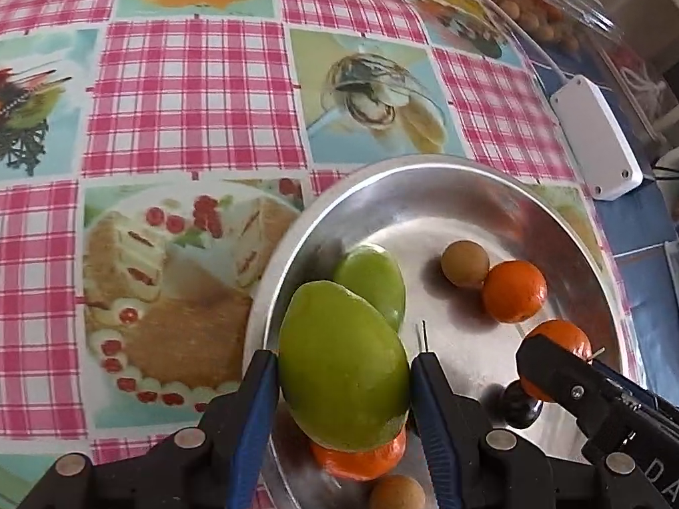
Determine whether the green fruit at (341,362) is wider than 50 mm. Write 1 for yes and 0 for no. 0
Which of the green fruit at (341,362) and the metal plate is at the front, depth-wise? green fruit
